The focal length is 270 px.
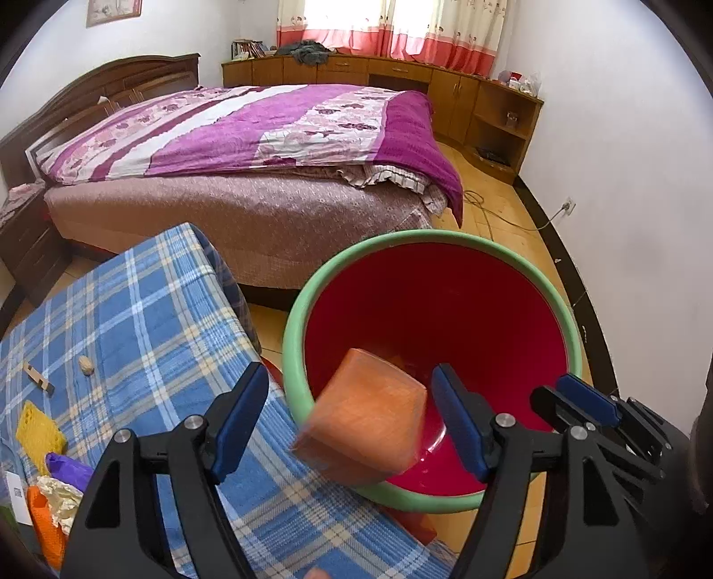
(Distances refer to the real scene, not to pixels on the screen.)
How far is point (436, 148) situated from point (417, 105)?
28.45 inches

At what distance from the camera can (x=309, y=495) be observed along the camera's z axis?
0.437ft

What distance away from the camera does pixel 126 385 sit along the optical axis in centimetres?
15.8

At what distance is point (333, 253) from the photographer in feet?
1.990

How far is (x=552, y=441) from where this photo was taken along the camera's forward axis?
62 millimetres

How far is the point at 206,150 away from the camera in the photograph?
1.968ft

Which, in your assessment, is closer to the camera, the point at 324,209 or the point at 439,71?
the point at 324,209

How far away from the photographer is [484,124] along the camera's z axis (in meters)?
1.871

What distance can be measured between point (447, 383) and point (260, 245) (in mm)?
605

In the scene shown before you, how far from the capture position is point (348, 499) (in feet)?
0.439

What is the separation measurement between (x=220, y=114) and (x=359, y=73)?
184.7cm

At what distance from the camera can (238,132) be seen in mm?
624

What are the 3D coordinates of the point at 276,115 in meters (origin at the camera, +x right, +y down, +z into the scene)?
(-0.296, -0.686, 0.855)

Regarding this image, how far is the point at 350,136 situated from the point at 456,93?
7.226ft

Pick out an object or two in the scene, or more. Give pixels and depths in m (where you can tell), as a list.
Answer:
- blurred orange box [366,427]
- plaid-covered table [133,312]: 0.205 m
- walnut [86,366]
- bed [268,146]: 0.570 m

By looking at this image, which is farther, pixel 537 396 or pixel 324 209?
pixel 324 209

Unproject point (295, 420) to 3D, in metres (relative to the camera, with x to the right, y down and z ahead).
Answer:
(-0.035, 0.075, 0.148)

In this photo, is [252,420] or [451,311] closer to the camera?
[252,420]
